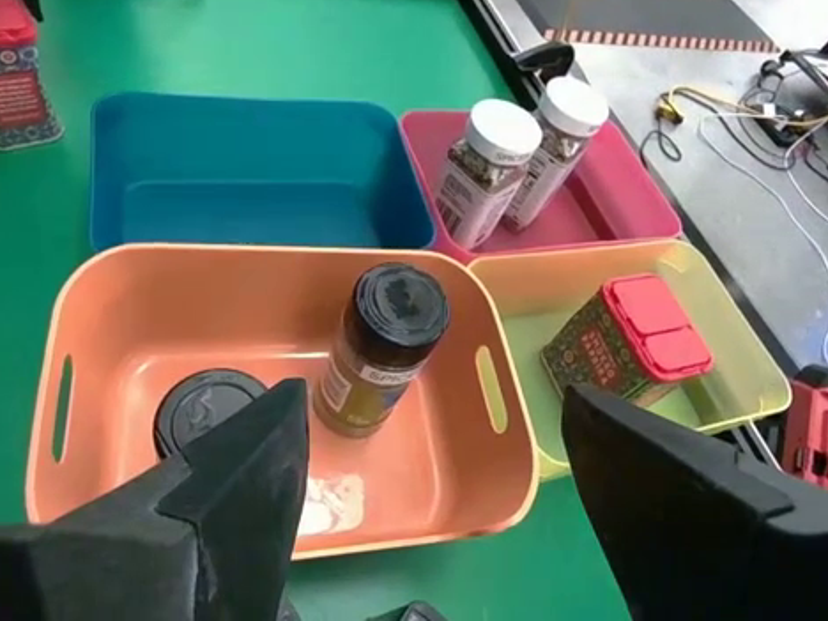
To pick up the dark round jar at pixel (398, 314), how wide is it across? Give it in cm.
3.9 centimeters

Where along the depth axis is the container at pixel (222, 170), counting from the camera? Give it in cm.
39.9 centimeters

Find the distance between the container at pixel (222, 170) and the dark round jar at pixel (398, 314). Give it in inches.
8.4 inches

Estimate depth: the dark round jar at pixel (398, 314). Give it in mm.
250 millimeters

